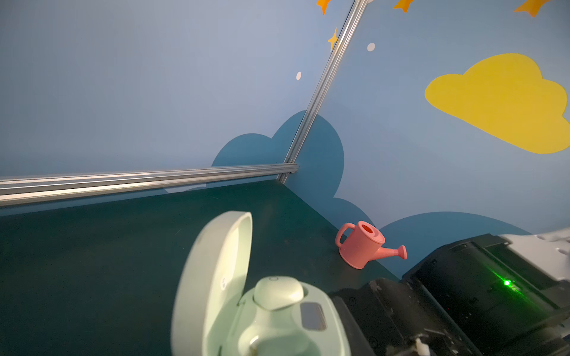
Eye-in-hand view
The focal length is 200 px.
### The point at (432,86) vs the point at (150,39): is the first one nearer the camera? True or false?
false

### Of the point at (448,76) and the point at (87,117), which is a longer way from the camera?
the point at (448,76)

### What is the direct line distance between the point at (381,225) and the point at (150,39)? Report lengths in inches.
31.4 inches

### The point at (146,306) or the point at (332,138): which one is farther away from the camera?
the point at (332,138)

